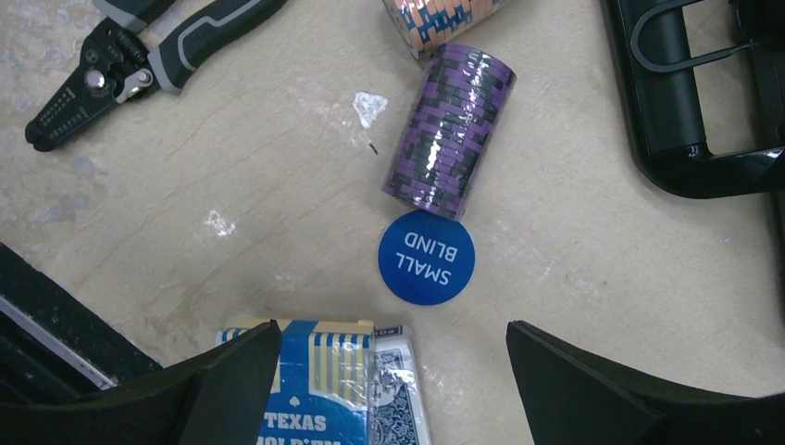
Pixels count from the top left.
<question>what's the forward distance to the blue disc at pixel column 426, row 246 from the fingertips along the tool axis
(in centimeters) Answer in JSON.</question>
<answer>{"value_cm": 6.0}</answer>
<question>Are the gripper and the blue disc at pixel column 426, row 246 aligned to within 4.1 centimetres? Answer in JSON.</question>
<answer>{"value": true}</answer>
